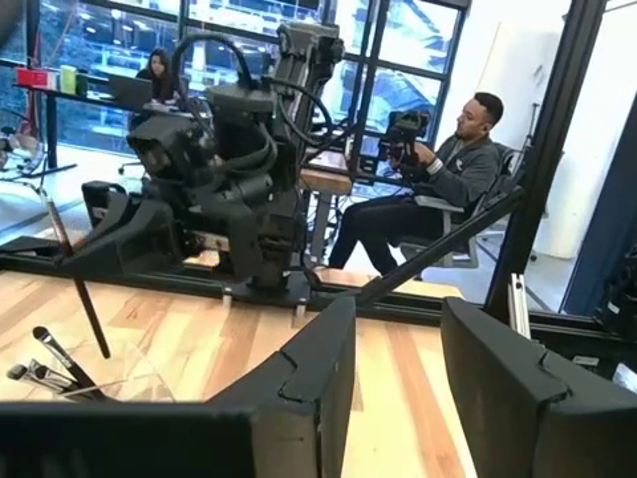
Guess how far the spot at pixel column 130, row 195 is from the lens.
0.359 m.
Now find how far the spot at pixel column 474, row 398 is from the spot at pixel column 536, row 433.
Around 0.023 m.
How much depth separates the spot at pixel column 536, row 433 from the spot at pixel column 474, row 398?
It's 0.023 m deeper.
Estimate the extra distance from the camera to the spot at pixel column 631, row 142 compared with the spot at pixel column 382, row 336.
Estimated 1.870 m.
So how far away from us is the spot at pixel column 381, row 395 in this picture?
The spot at pixel column 381, row 395 sits about 0.482 m away.
